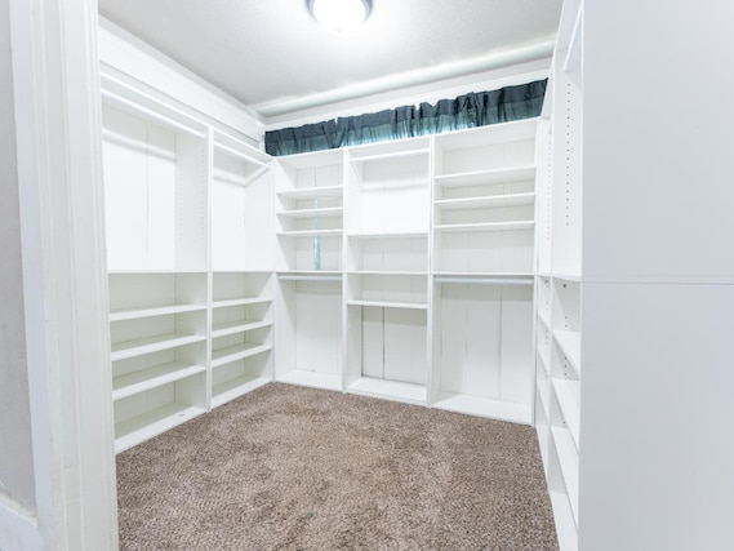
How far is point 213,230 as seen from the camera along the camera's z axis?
102 inches

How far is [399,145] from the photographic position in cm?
240

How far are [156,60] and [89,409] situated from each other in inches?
90.9

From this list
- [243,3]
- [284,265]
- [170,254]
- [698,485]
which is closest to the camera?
[698,485]

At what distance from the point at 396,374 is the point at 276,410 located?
0.99 meters

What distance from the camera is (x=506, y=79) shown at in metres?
2.25

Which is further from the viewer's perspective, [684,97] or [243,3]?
[243,3]

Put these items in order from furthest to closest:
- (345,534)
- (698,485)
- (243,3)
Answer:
1. (243,3)
2. (345,534)
3. (698,485)

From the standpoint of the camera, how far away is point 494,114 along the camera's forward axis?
222 cm

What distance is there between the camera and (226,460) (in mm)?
1669

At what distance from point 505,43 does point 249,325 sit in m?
2.67

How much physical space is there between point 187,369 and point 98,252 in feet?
5.11

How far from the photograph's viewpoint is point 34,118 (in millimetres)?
778

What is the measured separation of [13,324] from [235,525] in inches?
40.0

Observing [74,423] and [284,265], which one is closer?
[74,423]

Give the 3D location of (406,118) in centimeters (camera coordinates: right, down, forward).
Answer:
(31, -121, 246)

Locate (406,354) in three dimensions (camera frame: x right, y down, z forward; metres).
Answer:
(0.33, 0.65, 2.65)

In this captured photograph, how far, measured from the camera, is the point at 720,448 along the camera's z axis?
2.24 ft

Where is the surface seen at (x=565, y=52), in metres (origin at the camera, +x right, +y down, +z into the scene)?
(0.86, -0.97, 1.39)

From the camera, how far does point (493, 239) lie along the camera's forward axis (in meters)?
2.36

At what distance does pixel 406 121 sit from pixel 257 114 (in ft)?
4.68

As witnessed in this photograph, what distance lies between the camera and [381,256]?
2706 mm

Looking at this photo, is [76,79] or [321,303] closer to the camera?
[76,79]
